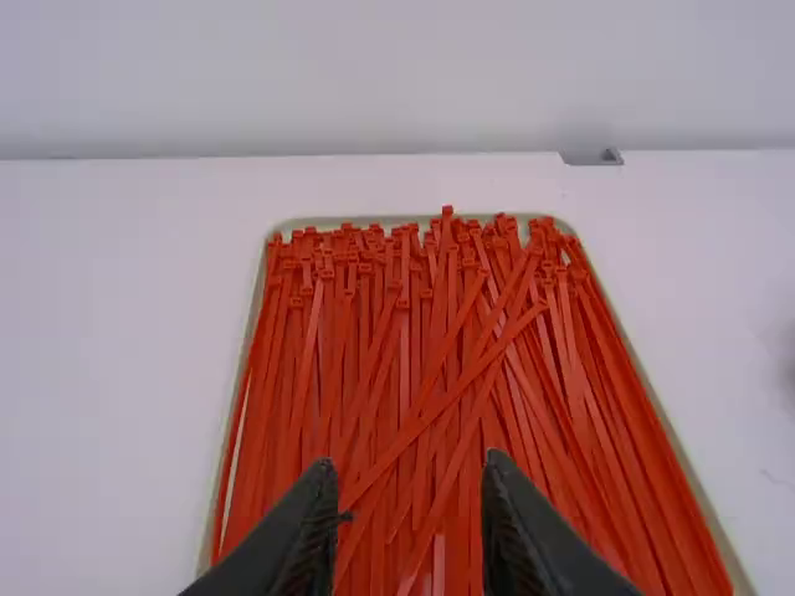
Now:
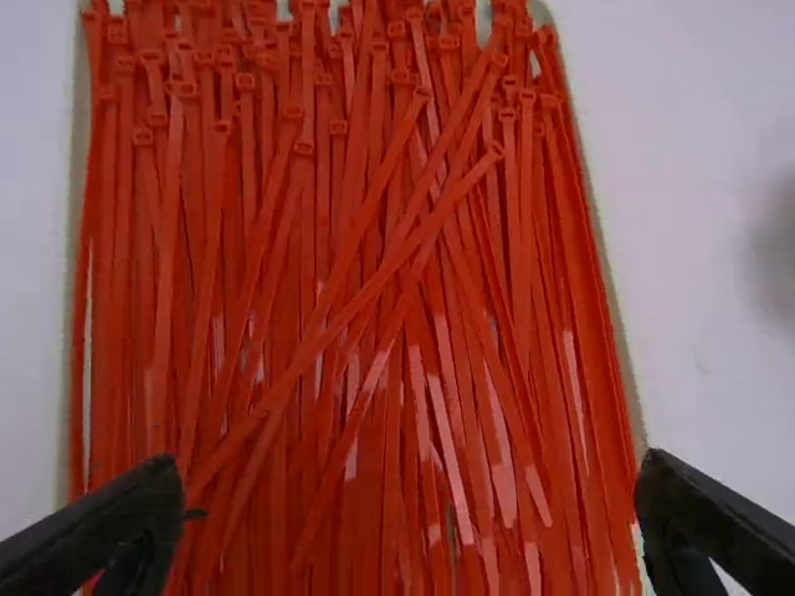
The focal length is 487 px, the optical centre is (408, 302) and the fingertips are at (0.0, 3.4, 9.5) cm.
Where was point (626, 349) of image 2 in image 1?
[675, 436]
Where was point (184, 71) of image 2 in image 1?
[326, 264]
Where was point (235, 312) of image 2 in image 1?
[350, 410]
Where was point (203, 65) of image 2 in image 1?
[338, 261]
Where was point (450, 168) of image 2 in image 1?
[508, 316]
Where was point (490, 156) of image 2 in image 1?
[537, 307]
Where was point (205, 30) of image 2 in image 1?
[339, 246]
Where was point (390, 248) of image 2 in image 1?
[466, 368]
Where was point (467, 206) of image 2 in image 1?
[524, 340]
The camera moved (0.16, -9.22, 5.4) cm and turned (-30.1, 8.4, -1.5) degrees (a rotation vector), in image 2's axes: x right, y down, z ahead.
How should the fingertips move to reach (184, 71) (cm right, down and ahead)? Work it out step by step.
Same point in image 1: (326, 264)
Lens distortion: small
Without the rotation = (326, 264) rotated by (30.1, -8.4, 1.5) degrees = (227, -47)
Parallax in y = -47 − 71 = -118 px
Pixels from centre = -47 − 302 = -349 px
Depth = (focal length × move down − pixels from centre × move ahead) / parallax = (487 × (-9.22) − (-349) × 5.4) / (-118) = (-4490.14 − (-1884.6)) / (-118) = -2605.54 / (-118) = 22.1 cm
Right of the camera ≈ -10.3 cm
Down from the camera ≈ -10.6 cm
From the fingertips = (right, down, depth) − fingertips = (-10.3, -10.6, 22.1) − (0.0, 3.4, 9.5) = (-10.3, -14.0, 12.6) cm
Between the fingers? no
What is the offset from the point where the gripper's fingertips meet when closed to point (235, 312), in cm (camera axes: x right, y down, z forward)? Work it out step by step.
Same point in image 1: (350, 410)
Lens distortion: small
Without the rotation = (350, 410) rotated by (30.1, -8.4, 1.5) degrees = (272, 144)
Parallax in y = 144 − 312 = -168 px
Pixels from centre = 144 − 302 = -158 px
Depth = (focal length × move down − pixels from centre × move ahead) / parallax = (487 × (-9.22) − (-158) × 5.4) / (-168) = (-4490.14 − (-853.2)) / (-168) = -3636.94 / (-168) = 21.6 cm
Right of the camera = (x − centre x) × depth / focal length = (235 − 408) × 21.6 / 487 = -7.7 cm
Down from the camera = (y − centre y) × depth / focal length = (312 − 302) × 21.6 / 487 = 0.4 cm
From the fingertips = (right, down, depth) − fingertips = (-7.7, 0.4, 21.6) − (0.0, 3.4, 9.5) = (-7.7, -3.0, 12.1) cm
Between the fingers? no
